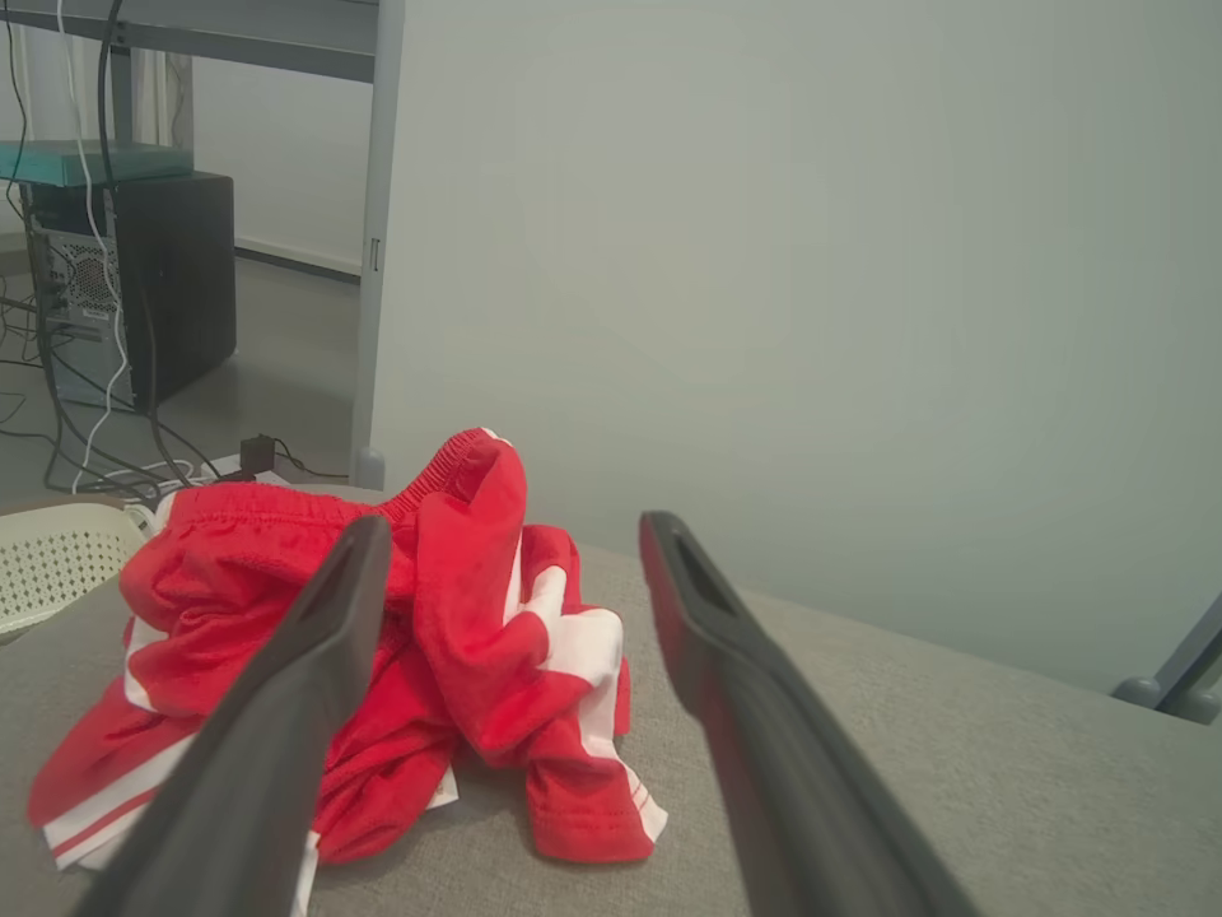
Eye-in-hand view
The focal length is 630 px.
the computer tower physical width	47.6 cm
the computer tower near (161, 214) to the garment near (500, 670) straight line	137.9 cm
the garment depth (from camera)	22.1 cm
